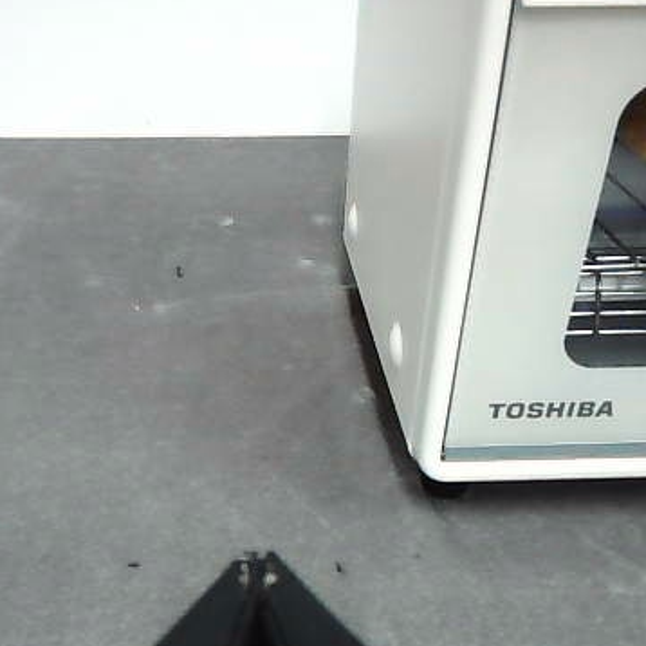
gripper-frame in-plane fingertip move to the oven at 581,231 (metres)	right: 0.090 and up: 0.038
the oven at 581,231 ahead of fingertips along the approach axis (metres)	0.129
